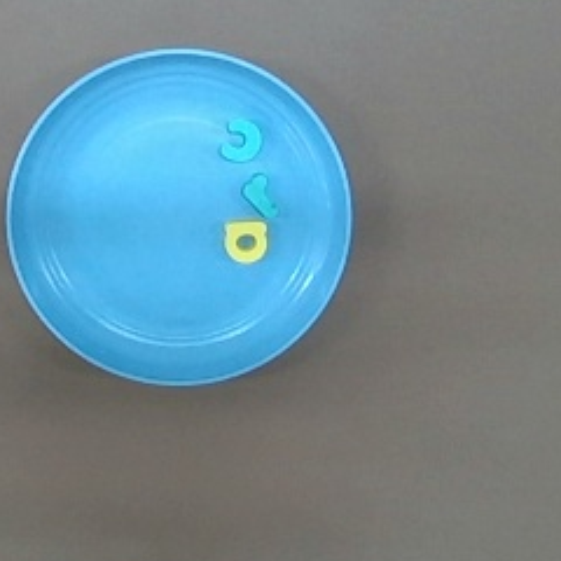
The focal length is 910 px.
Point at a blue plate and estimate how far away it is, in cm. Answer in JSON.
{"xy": [178, 206], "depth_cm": 53.7}
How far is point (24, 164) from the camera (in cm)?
51.5
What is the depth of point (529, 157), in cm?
52.9
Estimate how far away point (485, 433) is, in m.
0.575
